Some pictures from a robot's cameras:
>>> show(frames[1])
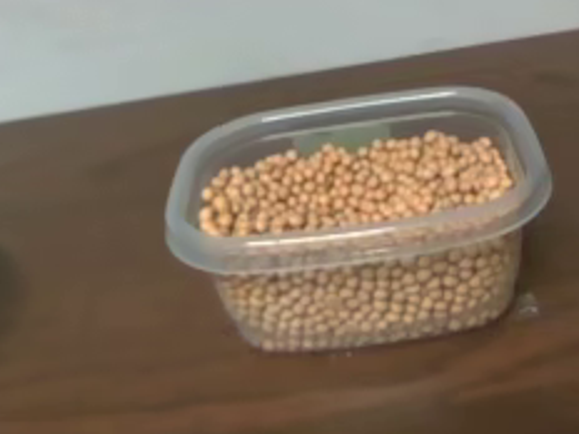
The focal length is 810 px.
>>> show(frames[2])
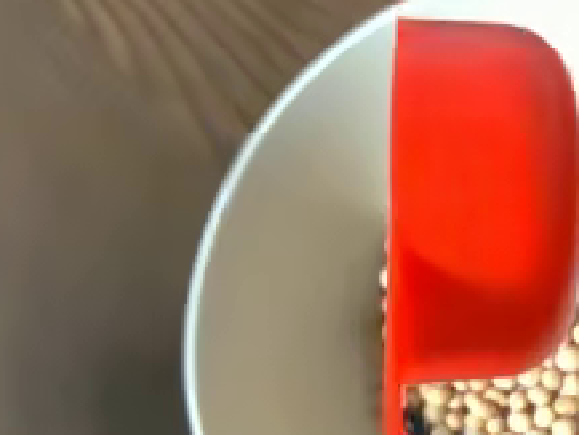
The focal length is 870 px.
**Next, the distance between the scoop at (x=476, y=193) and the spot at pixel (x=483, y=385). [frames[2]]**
Roughly 15.1 cm in a straight line.

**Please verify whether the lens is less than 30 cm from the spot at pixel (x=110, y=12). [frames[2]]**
nope

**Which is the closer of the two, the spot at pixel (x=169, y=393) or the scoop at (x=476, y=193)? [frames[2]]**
The scoop at (x=476, y=193) is the nearer one.

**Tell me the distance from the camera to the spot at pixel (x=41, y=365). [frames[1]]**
39.1 cm from the camera.

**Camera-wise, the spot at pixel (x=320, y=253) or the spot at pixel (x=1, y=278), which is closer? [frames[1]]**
The spot at pixel (x=320, y=253) is nearer.

